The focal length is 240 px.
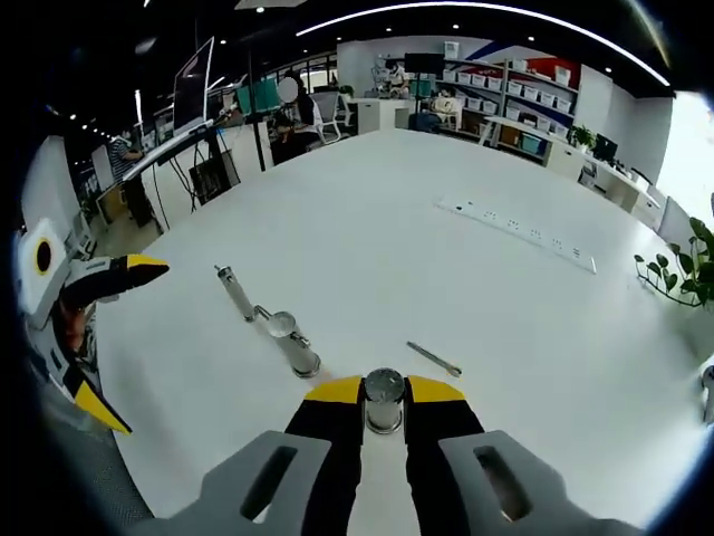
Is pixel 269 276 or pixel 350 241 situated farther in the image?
pixel 350 241

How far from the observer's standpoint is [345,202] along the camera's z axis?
37.9 cm

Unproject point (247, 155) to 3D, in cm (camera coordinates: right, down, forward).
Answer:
(-104.8, -98.5, 160.7)

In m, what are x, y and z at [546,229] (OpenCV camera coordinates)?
(0.307, -0.077, 0.329)

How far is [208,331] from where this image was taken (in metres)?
0.20

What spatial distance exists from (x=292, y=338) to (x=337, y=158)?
0.55 meters

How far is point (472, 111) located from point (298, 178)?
16.749 ft

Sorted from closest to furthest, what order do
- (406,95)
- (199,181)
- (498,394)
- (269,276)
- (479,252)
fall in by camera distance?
(498,394) < (269,276) < (479,252) < (199,181) < (406,95)

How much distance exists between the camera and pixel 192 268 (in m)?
0.27

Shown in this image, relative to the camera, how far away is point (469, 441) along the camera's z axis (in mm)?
55

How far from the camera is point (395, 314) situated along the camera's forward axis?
0.22 m

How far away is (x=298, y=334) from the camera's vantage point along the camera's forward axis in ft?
0.45

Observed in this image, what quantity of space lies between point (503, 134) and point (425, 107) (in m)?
1.66

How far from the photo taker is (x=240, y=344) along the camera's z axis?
19.4cm

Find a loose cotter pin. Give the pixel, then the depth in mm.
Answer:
(432, 359), 184 mm

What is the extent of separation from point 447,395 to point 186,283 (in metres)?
0.33

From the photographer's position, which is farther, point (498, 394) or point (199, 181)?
point (199, 181)

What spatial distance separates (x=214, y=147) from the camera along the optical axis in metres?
0.56
